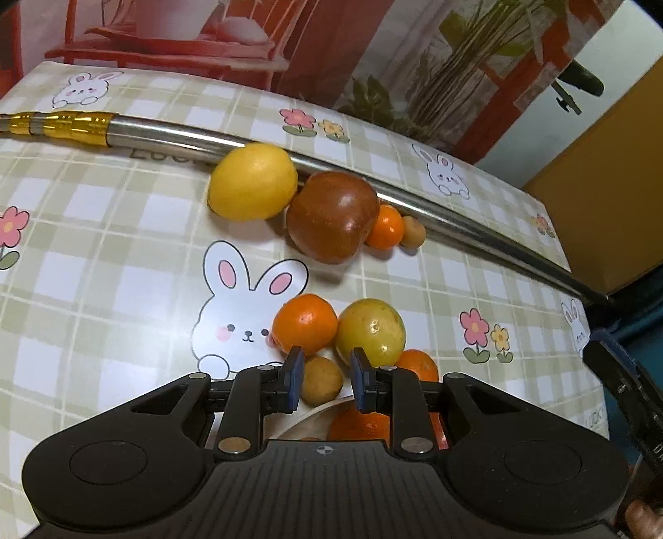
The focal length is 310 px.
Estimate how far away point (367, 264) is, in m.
0.24
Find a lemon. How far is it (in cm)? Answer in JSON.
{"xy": [254, 182], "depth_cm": 18.0}
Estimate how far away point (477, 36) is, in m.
0.36
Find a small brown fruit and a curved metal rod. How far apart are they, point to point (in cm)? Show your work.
Small brown fruit: pixel (415, 231), depth: about 25.5 cm
Curved metal rod: pixel (125, 132), depth: about 18.5 cm
Difference in the image plane: about 24.7 cm
Depth difference = 25.5 - 18.5 = 7.0 cm
Distance = sqrt(difference in the image plane^2 + depth difference^2) = sqrt(24.7^2 + 7.0^2) = 25.7 cm
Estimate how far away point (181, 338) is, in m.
0.17
